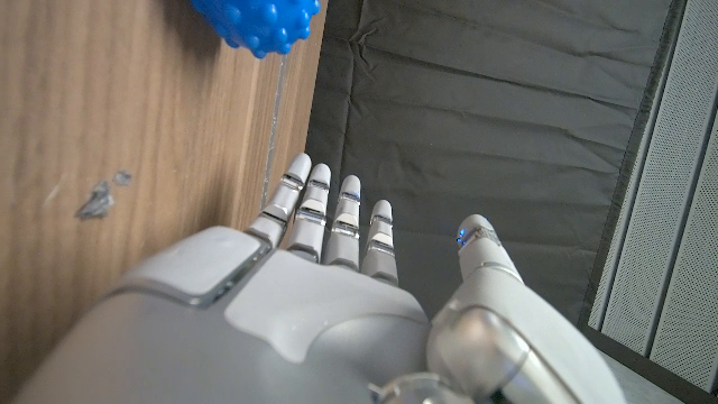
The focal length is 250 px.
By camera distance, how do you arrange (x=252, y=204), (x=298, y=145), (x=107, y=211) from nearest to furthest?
(x=107, y=211) → (x=252, y=204) → (x=298, y=145)

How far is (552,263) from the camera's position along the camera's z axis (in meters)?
0.682

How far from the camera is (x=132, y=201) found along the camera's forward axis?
0.369 feet

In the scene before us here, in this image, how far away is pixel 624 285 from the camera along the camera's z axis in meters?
1.145

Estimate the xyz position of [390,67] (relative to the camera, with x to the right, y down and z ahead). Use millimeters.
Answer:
(65, -314, 592)

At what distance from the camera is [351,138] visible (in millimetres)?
605

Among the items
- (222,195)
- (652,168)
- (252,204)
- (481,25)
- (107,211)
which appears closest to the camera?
(107,211)

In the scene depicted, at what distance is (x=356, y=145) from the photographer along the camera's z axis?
0.608 m

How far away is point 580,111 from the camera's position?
2.079 feet

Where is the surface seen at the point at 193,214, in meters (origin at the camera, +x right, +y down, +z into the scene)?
(-0.111, 0.002, 0.162)

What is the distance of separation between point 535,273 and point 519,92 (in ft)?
1.448

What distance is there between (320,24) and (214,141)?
43.4 cm

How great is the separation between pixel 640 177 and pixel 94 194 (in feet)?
5.569

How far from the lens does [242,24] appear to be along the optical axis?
0.375 ft

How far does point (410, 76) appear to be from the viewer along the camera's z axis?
59.7 centimetres

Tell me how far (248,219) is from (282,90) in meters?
0.154

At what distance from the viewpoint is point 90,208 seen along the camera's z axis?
94mm

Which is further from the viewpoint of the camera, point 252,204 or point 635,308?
point 635,308

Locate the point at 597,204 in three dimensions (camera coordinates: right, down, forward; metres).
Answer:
(0.628, -0.015, 0.669)

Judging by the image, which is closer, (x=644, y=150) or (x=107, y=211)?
(x=107, y=211)

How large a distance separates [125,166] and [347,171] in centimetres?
51.7

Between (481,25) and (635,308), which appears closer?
(481,25)

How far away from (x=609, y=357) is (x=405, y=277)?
1258 mm
